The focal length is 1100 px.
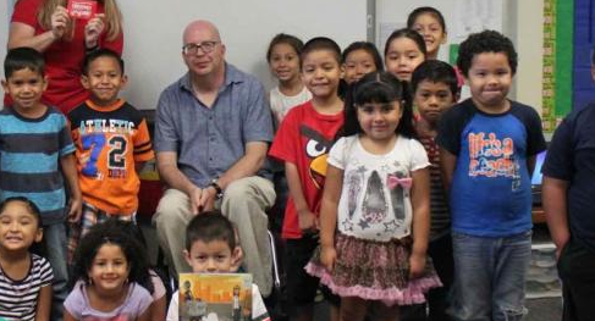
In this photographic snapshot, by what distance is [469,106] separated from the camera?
3728 mm

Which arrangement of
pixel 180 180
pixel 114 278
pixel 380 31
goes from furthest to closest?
1. pixel 380 31
2. pixel 180 180
3. pixel 114 278

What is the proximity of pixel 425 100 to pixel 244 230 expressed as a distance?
825 mm

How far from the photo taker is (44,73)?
4.08 meters

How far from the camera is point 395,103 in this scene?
363 centimetres

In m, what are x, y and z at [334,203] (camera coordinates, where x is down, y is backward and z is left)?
(0.14, -3.72, -0.12)

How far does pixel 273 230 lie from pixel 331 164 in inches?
32.9

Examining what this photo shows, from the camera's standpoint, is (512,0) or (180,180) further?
(512,0)

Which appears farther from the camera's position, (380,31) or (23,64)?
(380,31)

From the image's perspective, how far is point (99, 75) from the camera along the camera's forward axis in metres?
4.11

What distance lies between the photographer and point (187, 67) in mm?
4809

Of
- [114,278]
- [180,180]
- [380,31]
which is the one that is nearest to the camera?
[114,278]

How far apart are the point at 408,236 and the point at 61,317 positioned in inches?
54.5

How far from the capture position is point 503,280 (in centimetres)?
376

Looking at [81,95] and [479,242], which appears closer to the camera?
[479,242]

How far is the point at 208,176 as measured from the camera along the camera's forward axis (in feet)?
14.3

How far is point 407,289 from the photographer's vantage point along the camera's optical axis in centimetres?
369

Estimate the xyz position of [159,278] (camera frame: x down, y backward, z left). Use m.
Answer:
(0.42, -3.92, 0.49)

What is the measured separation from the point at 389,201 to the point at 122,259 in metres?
0.89

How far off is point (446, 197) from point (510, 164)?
296mm

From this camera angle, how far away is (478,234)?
3704 mm

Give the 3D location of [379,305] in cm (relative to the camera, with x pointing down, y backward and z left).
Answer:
(49, -377, -28)

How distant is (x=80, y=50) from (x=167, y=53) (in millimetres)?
571
